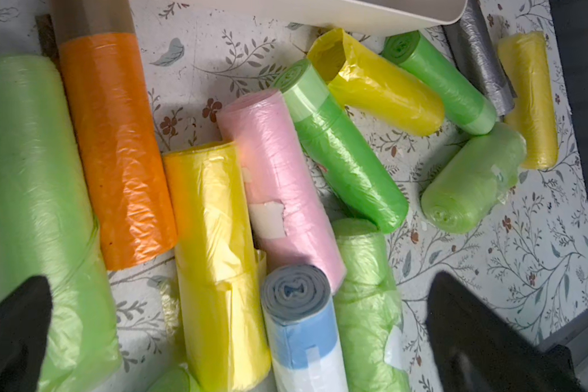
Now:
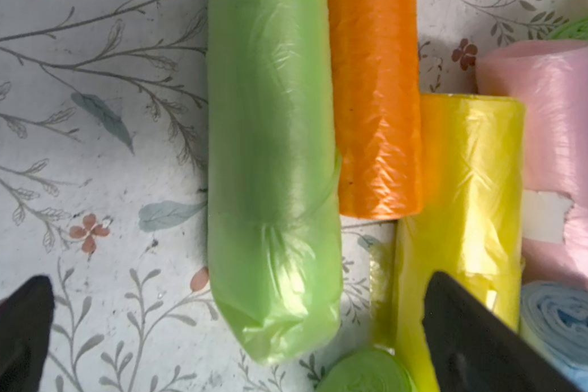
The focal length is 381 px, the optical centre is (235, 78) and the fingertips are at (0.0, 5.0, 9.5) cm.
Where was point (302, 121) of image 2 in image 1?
[47, 211]
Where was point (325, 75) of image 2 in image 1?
[73, 165]
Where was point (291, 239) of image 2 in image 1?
[53, 308]
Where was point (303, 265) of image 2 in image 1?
[65, 325]
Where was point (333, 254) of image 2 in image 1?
[104, 305]
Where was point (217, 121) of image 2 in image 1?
out of view
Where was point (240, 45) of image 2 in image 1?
out of view
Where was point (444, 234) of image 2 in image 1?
[197, 258]
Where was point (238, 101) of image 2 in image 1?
out of view
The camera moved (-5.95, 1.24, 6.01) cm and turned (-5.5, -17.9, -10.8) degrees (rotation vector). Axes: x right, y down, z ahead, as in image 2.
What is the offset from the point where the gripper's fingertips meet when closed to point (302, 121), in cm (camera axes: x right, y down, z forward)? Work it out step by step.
Same point in image 1: (47, 211)
Lens distortion: small
Without the rotation = (47, 211) rotated by (5.5, 17.9, 10.8) degrees = (166, 138)
Parallax in x = 166 - 302 = -136 px
Pixels from centre = 166 - 235 = -69 px
Depth = (focal length × move right - pixels from centre × move ahead) / parallax = (381 × (-5.95) - (-69) × 6.01) / (-136) = (-2266.95 - (-414.69)) / (-136) = -1852.26 / (-136) = 13.6 cm
Right of the camera = (x - centre x) × depth / focal length = (302 - 235) × 13.6 / 381 = 2.4 cm
Down from the camera = (y - centre y) × depth / focal length = (121 - 78) × 13.6 / 381 = 1.5 cm
From the fingertips = (right, down, depth) - fingertips = (2.4, 1.5, 13.6) - (0.0, 5.0, 9.5) = (2.4, -3.5, 4.1) cm
If I closed now, would that point be between the fingertips? no
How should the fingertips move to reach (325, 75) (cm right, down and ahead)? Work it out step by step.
Same point in image 1: (73, 165)
Lens distortion: small
Without the rotation = (73, 165) rotated by (5.5, 17.9, 10.8) degrees = (193, 104)
Parallax in x = 193 - 325 = -132 px
Pixels from centre = 193 - 235 = -42 px
Depth = (focal length × move right - pixels from centre × move ahead) / parallax = (381 × (-5.95) - (-42) × 6.01) / (-132) = (-2266.95 - (-252.42)) / (-132) = -2014.53 / (-132) = 15.3 cm
Right of the camera = (x - centre x) × depth / focal length = (325 - 235) × 15.3 / 381 = 3.6 cm
Down from the camera = (y - centre y) × depth / focal length = (75 - 78) × 15.3 / 381 = -0.1 cm
From the fingertips = (right, down, depth) - fingertips = (3.6, -0.1, 15.3) - (0.0, 5.0, 9.5) = (3.6, -5.1, 5.8) cm
If I closed now, would that point be between the fingertips? no
